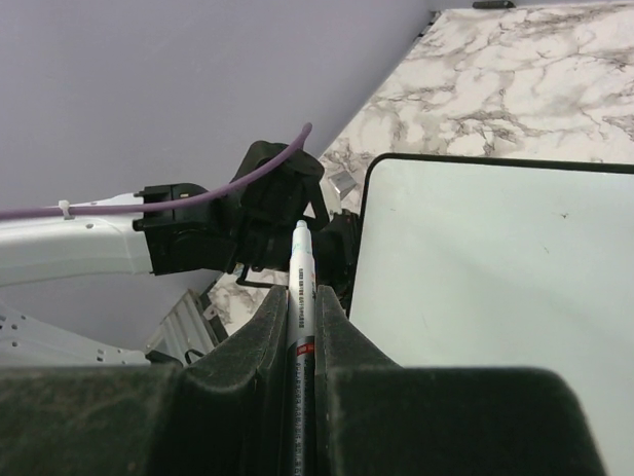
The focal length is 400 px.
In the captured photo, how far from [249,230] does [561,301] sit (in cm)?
26.0

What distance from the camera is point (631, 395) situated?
0.232 meters

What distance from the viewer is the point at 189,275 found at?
0.810m

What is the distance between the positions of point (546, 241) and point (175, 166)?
0.598 meters

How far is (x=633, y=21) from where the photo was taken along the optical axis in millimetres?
488

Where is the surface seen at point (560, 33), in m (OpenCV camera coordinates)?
(0.338, -0.284, 0.551)

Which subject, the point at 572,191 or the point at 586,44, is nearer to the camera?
the point at 572,191

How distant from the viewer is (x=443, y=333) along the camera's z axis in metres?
0.324

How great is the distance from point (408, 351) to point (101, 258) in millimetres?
279

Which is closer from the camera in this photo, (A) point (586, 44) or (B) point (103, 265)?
(B) point (103, 265)

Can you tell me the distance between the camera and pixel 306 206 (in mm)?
394

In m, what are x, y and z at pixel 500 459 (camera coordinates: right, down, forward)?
(0.015, 0.018, 0.031)

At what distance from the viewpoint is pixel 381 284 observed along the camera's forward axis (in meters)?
0.373

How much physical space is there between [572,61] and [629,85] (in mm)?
90

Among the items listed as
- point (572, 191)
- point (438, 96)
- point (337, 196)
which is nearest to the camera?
point (572, 191)

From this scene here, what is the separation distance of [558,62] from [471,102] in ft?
0.387

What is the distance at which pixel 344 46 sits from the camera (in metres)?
0.755

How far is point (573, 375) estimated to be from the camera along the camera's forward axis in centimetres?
25.4

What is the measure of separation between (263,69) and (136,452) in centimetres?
74.0

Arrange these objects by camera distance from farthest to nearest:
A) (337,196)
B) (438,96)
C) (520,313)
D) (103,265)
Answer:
(438,96) > (337,196) > (103,265) > (520,313)

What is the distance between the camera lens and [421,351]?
1.114 ft

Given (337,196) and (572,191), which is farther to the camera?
(337,196)

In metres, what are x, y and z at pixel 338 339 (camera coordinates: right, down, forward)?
(0.005, 0.024, 0.095)
